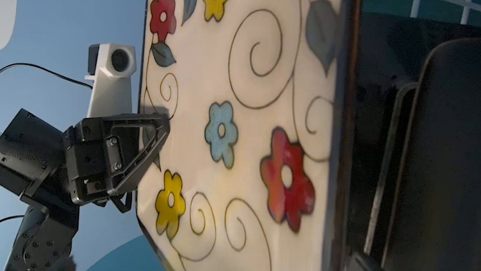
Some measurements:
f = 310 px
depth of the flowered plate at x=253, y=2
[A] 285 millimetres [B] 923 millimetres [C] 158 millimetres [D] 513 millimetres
C

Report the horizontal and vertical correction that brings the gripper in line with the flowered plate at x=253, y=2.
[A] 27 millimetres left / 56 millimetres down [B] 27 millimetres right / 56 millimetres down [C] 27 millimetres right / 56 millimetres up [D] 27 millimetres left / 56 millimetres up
C

